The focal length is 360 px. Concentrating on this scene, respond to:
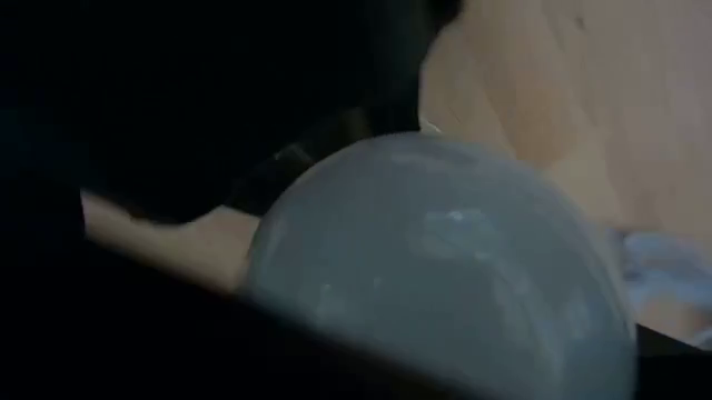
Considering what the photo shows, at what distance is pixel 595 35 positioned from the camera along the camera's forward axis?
0.579ft

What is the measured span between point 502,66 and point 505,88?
11 mm

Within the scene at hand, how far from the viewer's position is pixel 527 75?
0.584 ft

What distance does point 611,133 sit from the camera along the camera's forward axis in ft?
0.610

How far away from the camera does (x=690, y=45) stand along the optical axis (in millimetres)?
180

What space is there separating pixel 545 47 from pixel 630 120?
0.197 ft

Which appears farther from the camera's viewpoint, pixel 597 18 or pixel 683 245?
pixel 683 245

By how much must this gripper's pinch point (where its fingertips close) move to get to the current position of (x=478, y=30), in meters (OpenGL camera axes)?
(0.047, 0.101, -0.064)

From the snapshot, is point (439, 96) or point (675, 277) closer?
point (439, 96)

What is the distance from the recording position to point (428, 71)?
0.175 metres

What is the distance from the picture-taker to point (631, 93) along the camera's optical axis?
0.600 feet

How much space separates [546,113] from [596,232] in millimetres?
71

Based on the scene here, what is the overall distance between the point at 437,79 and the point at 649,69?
10.9cm

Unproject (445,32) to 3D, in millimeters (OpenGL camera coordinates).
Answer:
(41, 81, -172)

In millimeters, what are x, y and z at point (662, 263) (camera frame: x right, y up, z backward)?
(168, -35, -199)

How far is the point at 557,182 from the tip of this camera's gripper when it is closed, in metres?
0.126

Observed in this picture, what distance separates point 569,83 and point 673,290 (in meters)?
0.132

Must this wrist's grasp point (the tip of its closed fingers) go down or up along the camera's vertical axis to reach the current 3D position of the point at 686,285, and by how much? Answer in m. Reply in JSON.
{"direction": "down", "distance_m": 0.028}

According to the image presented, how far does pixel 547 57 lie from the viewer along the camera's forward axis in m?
0.177

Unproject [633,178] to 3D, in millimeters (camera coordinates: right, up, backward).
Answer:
(146, 13, -191)

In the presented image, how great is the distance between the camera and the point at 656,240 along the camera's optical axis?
19.8 centimetres

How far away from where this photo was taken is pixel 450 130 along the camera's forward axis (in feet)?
0.593

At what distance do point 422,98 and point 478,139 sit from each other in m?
0.036
